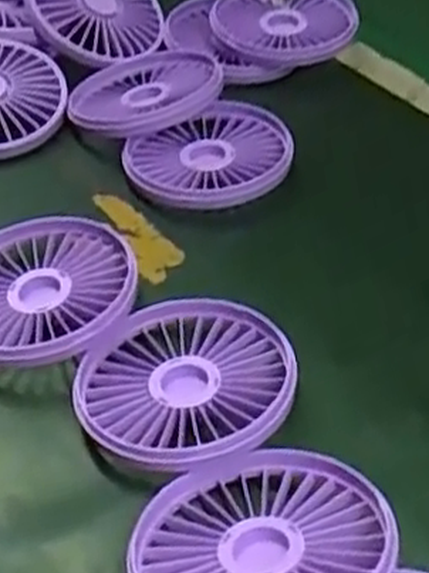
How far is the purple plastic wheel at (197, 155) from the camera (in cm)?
49.2
